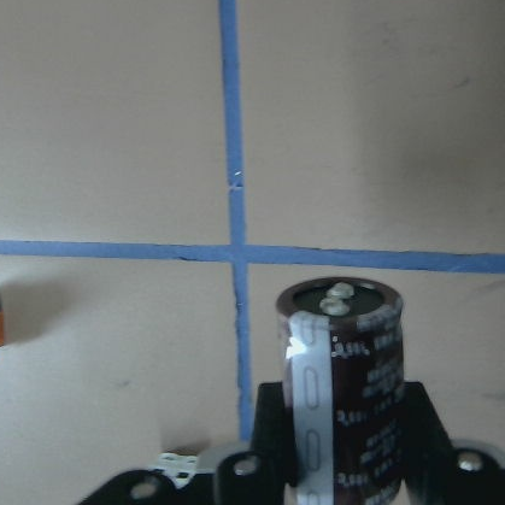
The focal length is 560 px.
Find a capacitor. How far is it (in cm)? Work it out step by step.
Location: (339, 323)
Endpoints: (284, 392), (403, 390)
Apparent size = √((403 − 284)² + (392 − 390)²) = 119 px
True size ≈ 2.9 cm
Distance from the camera = focal length × true size / apparent size = 560 × 2.9 / 119 = 13.6 cm
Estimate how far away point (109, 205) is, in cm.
34.9
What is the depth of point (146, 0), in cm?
32.0
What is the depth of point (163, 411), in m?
0.36
